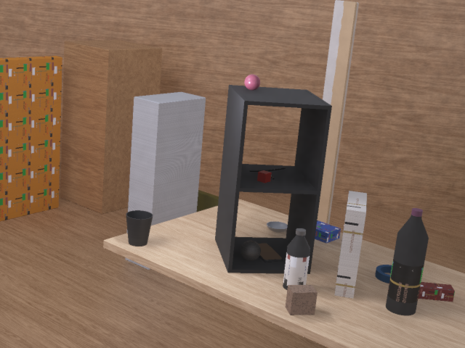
What's your best estimate of how long the box at pixel [351, 244] is in centimeters?
Answer: 33 centimeters
Measure the bottle at pixel [407, 266] to the box at pixel [351, 244], straight line. (in centimeters)
Answer: 18 centimeters
What width must the gripper clear to close on the bottle at pixel [407, 266] in centimeters?
Answer: 9 centimeters
